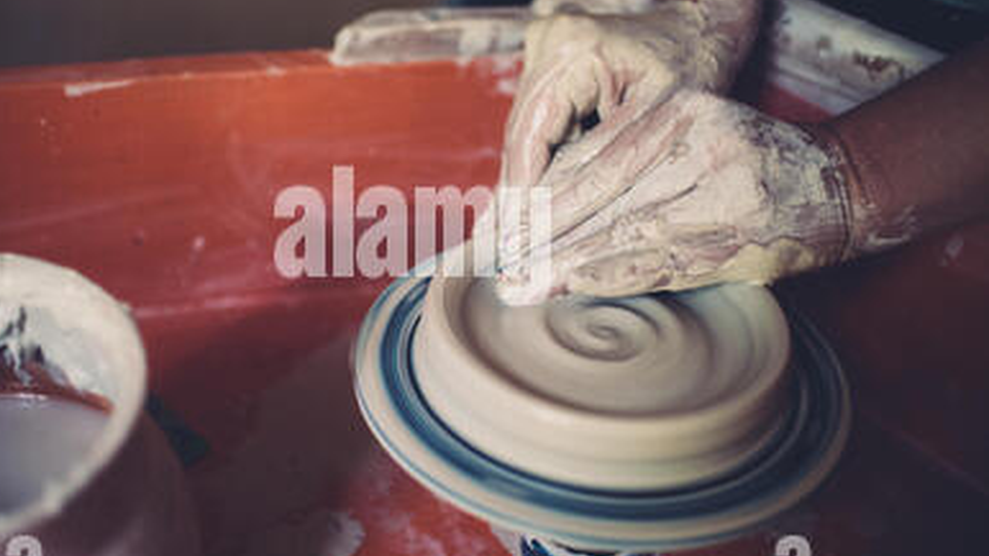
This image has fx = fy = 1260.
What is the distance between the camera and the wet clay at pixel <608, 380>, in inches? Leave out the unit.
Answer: 25.3
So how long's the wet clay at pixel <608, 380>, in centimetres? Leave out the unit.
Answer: 19.0
